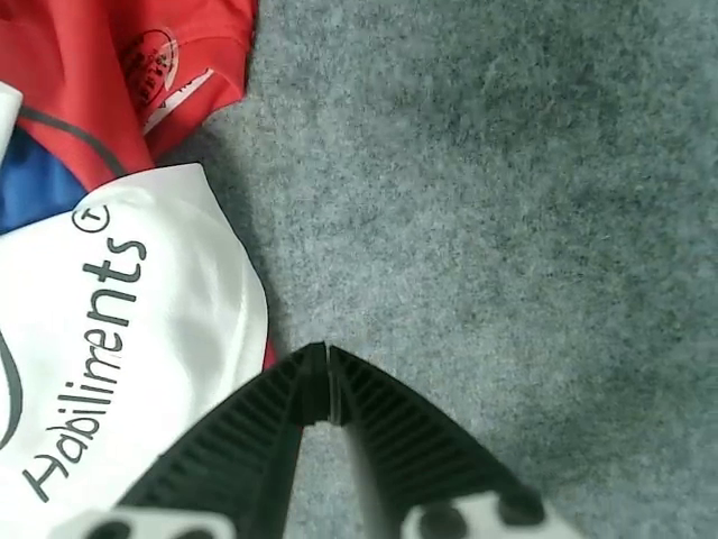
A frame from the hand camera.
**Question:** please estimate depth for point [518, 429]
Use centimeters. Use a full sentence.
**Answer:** Measured from the camera, point [518, 429] is 24.5 centimeters away.

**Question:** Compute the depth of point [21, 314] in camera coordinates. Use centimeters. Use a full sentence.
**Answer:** In this image, the depth of point [21, 314] is roughly 16.8 centimeters.

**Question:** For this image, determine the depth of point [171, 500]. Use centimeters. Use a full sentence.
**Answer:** Relative to the camera, point [171, 500] sits at a depth of 8.0 centimeters.

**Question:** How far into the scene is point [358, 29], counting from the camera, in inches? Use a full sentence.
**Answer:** The distance between the lens and point [358, 29] is 8.0 inches.

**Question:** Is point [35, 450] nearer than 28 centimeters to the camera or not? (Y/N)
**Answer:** Y

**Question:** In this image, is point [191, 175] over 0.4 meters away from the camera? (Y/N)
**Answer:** N

